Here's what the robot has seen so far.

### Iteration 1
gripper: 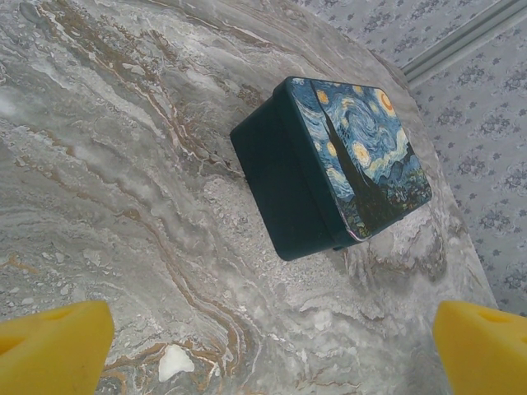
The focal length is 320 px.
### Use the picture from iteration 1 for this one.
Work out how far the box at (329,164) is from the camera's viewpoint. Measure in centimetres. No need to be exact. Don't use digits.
twenty-two centimetres


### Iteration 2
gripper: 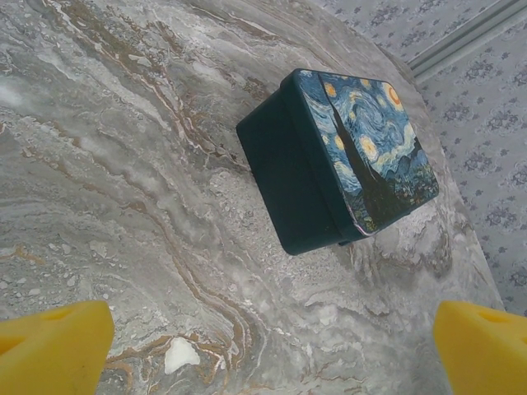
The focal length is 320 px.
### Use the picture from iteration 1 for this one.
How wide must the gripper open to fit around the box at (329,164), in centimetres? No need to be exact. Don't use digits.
thirteen centimetres

